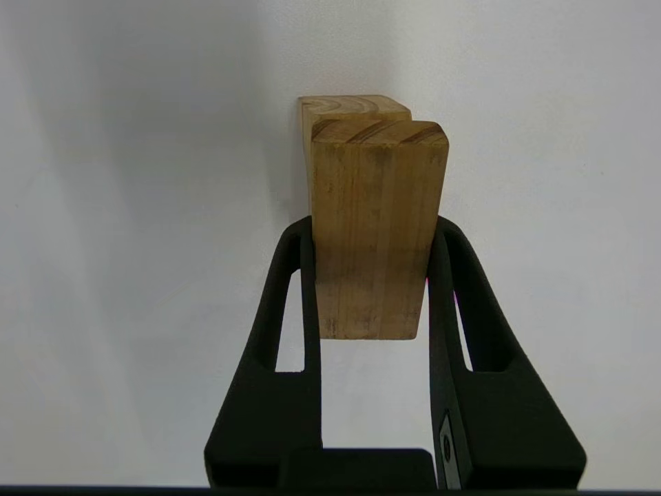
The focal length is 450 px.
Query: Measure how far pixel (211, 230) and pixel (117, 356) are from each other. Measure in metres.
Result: 0.075 metres.
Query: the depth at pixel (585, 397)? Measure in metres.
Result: 0.274 metres.
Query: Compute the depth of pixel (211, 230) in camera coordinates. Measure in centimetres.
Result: 18.4 centimetres.
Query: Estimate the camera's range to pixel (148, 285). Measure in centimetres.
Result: 18.7 centimetres.
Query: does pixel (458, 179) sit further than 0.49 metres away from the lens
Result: No.
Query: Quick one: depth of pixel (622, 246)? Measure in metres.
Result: 0.231 metres.
